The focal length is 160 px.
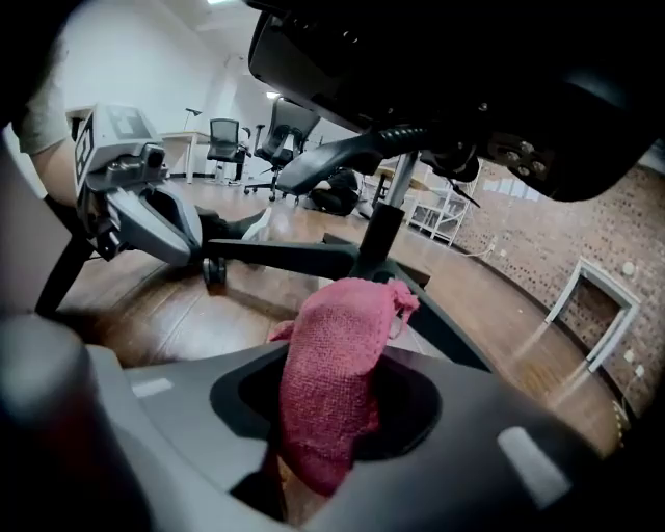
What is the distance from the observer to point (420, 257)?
112.3 centimetres

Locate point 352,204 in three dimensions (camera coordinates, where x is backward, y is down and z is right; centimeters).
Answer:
(-169.6, -66.0, 26.6)

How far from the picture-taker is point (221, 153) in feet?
5.802

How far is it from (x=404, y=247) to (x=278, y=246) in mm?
1207

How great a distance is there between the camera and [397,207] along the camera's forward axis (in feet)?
0.752

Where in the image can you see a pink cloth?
(336, 384)

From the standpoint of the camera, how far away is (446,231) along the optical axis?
117.81 inches

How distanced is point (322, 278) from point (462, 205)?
12.086 ft

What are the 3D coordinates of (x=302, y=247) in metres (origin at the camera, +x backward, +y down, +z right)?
(-0.263, -0.025, -0.044)

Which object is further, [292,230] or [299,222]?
[299,222]

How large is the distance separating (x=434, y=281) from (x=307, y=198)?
1473 millimetres

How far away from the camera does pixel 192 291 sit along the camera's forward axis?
0.934 feet

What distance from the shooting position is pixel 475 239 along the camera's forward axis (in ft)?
7.506

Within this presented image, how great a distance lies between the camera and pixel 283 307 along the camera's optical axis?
0.335 meters

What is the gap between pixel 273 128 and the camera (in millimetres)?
1268

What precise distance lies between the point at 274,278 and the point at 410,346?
0.383 metres

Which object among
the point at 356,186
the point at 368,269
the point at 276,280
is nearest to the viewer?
the point at 368,269

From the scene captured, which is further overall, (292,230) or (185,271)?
(292,230)
